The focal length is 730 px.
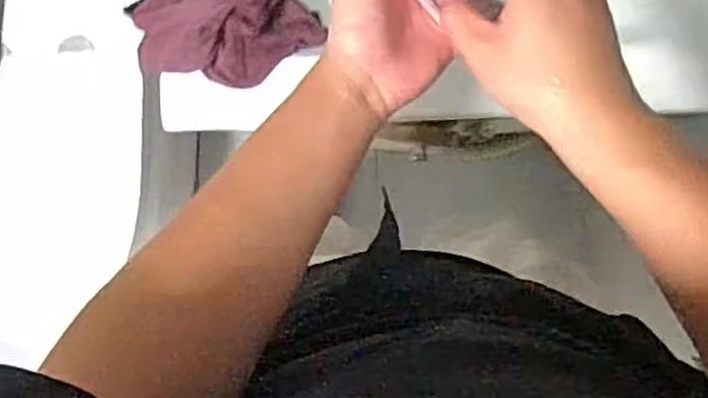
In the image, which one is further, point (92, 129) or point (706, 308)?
point (92, 129)

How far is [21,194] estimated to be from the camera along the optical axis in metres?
1.164

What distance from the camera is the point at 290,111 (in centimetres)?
45.9

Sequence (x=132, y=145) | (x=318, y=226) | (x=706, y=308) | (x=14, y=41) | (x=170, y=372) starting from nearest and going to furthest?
(x=170, y=372) < (x=706, y=308) < (x=318, y=226) < (x=14, y=41) < (x=132, y=145)

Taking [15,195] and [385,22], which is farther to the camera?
[15,195]

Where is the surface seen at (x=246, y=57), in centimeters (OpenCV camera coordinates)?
(-10.7, -14.0, 71.1)

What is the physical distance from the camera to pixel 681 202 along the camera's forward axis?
40.3cm

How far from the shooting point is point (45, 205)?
46.58 inches

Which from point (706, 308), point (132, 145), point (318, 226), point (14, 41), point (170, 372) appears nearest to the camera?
point (170, 372)

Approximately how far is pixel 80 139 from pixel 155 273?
85.6 centimetres

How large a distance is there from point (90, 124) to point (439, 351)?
89.1cm

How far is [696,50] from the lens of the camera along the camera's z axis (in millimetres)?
754

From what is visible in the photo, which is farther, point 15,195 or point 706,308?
point 15,195

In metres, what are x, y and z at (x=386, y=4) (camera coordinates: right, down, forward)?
(0.022, -0.132, 0.494)

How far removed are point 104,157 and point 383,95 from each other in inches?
32.14

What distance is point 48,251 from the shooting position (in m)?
1.203

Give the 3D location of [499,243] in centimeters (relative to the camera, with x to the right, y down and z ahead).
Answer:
(12.9, 3.9, 67.7)

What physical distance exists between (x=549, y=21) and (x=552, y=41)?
0.011 m

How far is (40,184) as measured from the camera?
1173 mm

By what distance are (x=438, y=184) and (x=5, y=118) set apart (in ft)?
2.225

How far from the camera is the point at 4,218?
3.807 feet

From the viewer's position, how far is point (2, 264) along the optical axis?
1.172 metres

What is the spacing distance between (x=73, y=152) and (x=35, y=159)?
6.3 cm
